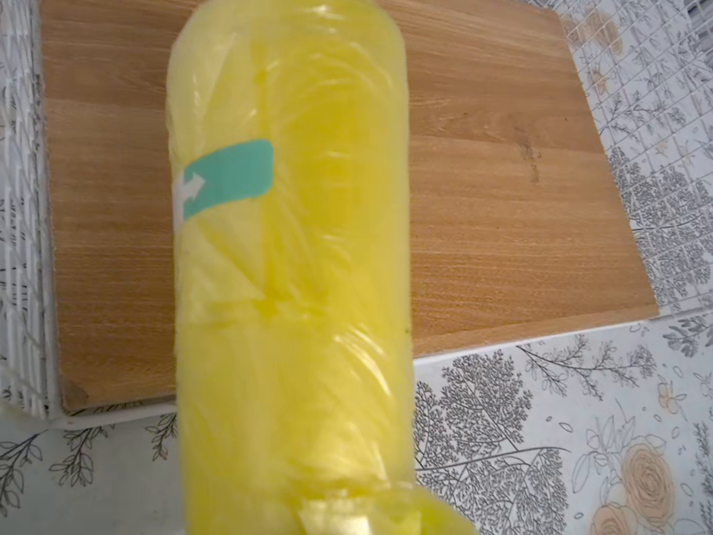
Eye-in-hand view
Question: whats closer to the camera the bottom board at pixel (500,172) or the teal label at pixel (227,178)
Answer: The closer one is the teal label.

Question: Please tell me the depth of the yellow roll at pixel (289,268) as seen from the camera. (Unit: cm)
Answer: Its depth is about 7.1 cm.

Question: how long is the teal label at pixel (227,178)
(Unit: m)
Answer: Somewhere around 0.021 m.

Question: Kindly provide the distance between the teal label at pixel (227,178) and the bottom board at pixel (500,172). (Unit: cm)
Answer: About 18.1 cm.

